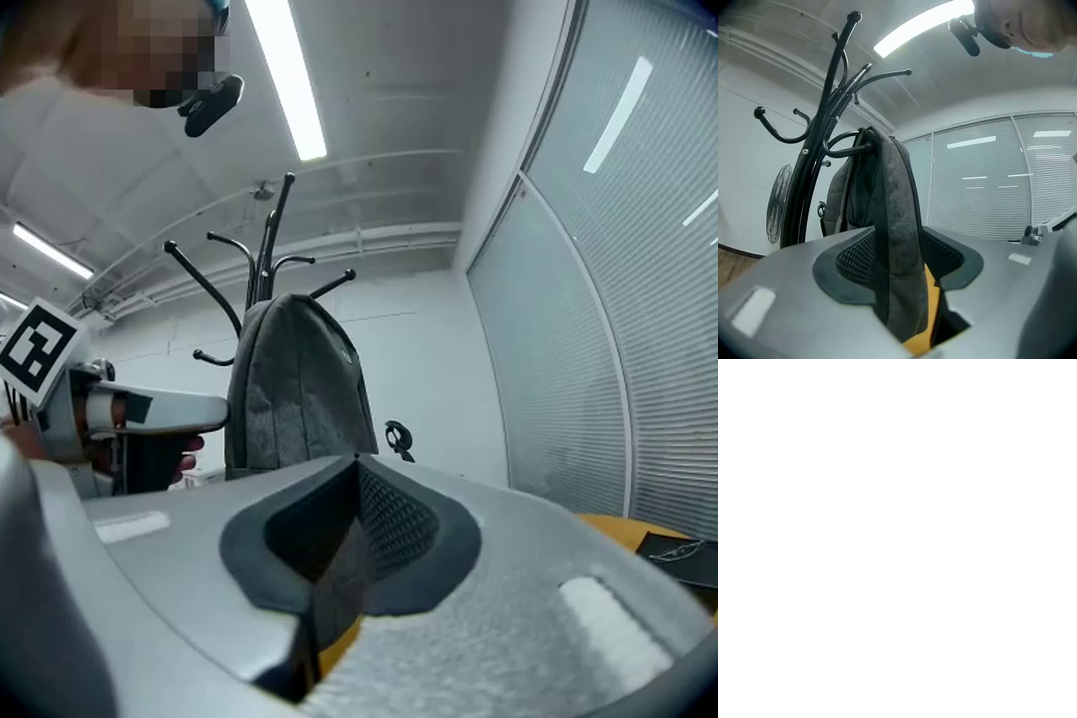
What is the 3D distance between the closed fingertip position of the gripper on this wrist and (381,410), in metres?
1.668

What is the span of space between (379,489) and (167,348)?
3.251 meters

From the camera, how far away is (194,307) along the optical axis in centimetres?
227.5

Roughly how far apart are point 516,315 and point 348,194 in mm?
1842

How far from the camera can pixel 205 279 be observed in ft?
0.977

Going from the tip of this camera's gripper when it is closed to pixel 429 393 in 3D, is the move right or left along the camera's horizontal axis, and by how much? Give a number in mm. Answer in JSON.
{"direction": "right", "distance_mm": 587}

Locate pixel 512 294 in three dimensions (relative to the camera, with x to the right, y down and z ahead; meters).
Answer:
(0.985, -0.416, 1.160)

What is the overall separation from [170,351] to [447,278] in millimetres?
3342

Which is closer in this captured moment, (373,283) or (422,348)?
(422,348)

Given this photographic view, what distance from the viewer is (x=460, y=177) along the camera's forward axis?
131.9cm

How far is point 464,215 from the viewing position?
4.776 feet

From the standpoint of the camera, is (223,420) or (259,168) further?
(259,168)

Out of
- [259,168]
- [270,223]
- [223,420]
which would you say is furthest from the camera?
[259,168]

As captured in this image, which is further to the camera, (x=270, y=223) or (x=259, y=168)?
(x=259, y=168)

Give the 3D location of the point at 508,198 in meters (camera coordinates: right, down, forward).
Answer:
(0.885, -0.945, 0.920)

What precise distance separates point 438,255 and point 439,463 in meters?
1.983

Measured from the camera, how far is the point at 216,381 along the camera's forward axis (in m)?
1.959

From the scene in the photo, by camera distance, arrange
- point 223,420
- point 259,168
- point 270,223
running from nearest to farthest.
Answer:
point 223,420 < point 270,223 < point 259,168

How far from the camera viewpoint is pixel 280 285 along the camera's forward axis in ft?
7.300

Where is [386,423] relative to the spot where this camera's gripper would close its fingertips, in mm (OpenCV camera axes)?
(175, 345, 1149)

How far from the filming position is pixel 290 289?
2.194 meters

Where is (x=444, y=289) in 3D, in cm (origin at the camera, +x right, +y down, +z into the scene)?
(83.1, -66.7, 190.9)

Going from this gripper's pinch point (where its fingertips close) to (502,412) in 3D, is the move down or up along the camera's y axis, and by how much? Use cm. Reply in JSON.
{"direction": "down", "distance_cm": 36.5}

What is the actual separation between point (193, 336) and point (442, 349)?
2762 mm

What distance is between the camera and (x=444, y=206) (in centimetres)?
172.6

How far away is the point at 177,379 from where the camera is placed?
6.707ft

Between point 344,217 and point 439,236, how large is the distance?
998mm
